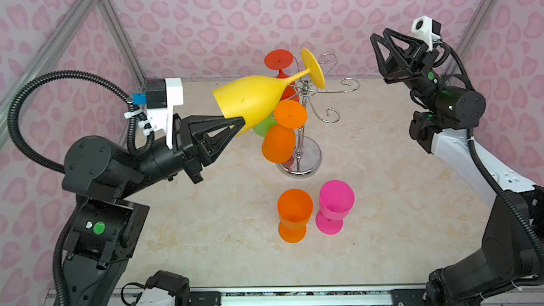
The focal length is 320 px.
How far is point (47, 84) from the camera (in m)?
0.37
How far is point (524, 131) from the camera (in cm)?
90.0
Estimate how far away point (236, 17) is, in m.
1.06
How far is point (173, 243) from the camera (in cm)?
84.8
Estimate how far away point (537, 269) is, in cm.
44.8
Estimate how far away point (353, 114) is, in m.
1.12
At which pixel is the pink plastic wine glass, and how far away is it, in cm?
(335, 197), 76.1 cm
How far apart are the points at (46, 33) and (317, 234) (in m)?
0.85
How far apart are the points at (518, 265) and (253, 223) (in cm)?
60.4
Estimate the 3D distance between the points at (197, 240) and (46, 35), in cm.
63.8
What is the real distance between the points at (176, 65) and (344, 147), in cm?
68.9
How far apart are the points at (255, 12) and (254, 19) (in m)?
0.03
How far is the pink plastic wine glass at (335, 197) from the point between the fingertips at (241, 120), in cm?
38.9
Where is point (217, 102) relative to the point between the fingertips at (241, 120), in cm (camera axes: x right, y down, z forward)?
-3.4, -2.7, -1.0
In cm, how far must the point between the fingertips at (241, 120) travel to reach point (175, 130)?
9.6
